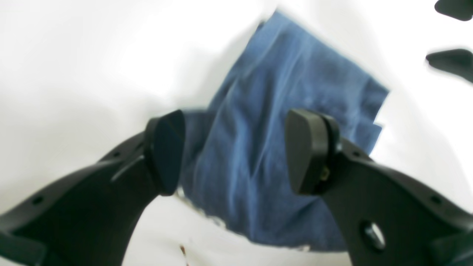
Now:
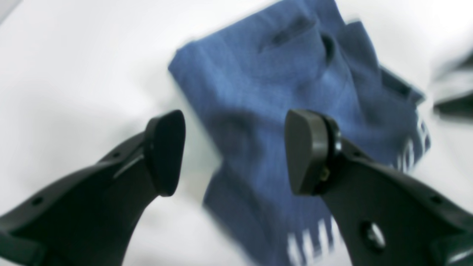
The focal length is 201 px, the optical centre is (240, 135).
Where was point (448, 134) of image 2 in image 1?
[425, 125]
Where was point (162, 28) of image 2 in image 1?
out of view
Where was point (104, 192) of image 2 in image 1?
on the gripper
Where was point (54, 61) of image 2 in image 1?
out of view
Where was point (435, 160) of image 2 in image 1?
[413, 137]
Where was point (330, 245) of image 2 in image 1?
hidden
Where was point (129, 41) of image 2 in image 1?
out of view
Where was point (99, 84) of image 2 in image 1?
out of view
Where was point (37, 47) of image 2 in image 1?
out of view
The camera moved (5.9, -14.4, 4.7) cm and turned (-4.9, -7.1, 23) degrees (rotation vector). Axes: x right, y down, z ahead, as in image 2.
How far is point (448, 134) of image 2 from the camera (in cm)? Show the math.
Match in image 1: (425, 125)
Lens distortion: small
Corrected for the turn = (425, 125) rotated by (4.9, 7.1, -23) degrees = (456, 17)
Parallax in y = 17 − 134 = -117 px
Pixels from centre = 17 − 135 = -118 px
Depth = (focal length × move down − pixels from centre × move ahead) / parallax = (201 × (-14.4) − (-118) × 4.7) / (-117) = (-2894.4 − (-554.6)) / (-117) = -2339.8 / (-117) = 20.0 cm
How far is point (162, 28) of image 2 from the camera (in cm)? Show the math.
Match in image 1: out of view, so can't triangulate
Depth ≈ 23.5 cm
